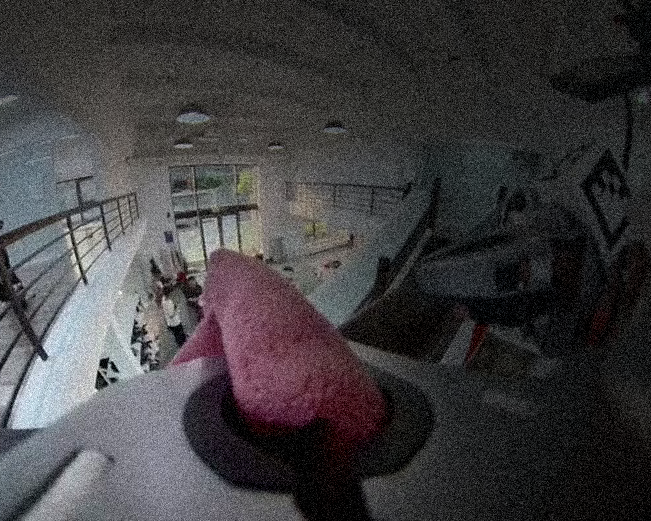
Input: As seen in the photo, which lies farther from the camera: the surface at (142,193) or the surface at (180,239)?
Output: surface at (180,239)
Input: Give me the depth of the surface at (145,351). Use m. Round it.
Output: 2.7
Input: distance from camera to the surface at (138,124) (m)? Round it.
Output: 3.5
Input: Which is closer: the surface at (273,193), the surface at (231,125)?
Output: surface at (231,125)
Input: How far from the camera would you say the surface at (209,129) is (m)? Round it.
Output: 4.6
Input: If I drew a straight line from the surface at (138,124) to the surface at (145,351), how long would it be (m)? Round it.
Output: 6.4
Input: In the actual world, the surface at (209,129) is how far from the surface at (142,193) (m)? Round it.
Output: 3.0
